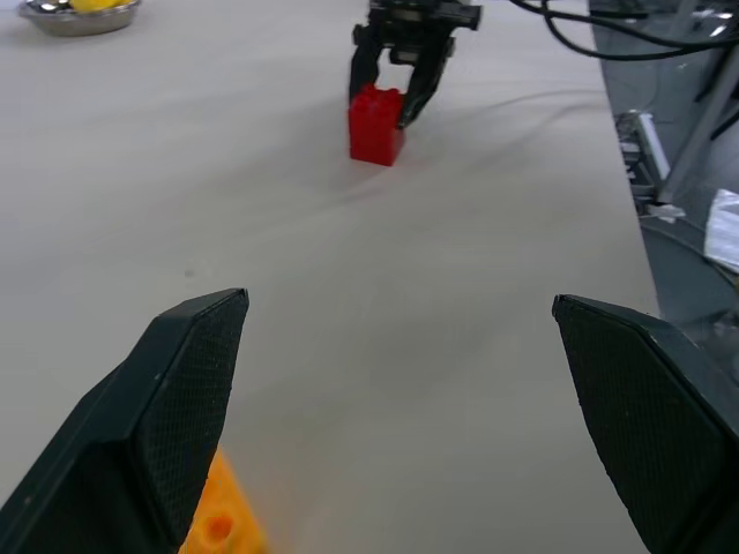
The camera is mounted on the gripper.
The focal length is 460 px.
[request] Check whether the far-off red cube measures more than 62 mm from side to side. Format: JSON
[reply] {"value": false}
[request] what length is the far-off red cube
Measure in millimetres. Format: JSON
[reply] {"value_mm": 54}
